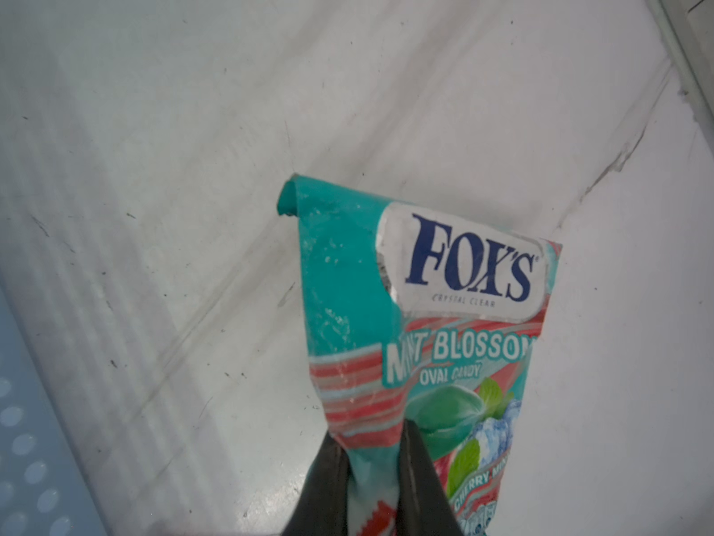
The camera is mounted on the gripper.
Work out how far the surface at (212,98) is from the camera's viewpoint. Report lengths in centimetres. 18.0
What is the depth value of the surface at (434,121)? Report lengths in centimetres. 17.6
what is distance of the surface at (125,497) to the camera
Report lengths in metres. 0.180
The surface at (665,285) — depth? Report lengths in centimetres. 17.3
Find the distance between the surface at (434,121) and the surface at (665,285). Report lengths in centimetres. 16.9
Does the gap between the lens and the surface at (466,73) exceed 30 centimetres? No.
